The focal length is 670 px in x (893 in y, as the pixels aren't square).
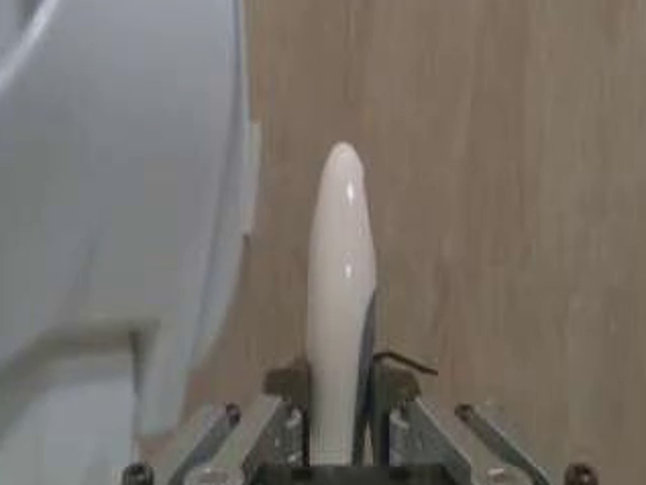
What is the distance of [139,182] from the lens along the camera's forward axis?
273 millimetres

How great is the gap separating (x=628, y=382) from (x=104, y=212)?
1.228ft

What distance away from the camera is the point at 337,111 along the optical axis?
622 millimetres

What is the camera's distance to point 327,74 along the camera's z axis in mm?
632

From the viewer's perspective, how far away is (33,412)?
27.3 centimetres

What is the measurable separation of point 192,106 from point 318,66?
36.5 cm

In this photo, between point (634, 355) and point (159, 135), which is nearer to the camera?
point (159, 135)

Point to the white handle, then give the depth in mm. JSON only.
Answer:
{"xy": [343, 298], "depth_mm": 184}

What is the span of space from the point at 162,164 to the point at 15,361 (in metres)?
0.082

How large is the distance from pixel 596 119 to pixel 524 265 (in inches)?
3.86

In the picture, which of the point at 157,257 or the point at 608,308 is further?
the point at 608,308

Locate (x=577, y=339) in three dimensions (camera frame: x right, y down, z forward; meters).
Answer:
(0.186, 0.053, 0.491)

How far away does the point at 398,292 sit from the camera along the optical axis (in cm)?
57.6

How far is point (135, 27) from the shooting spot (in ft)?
0.848

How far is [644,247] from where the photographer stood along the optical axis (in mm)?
467

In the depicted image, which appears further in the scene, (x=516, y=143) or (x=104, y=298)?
(x=516, y=143)

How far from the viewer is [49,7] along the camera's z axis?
229 millimetres

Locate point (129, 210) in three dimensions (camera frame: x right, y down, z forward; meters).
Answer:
(-0.080, -0.010, 0.272)
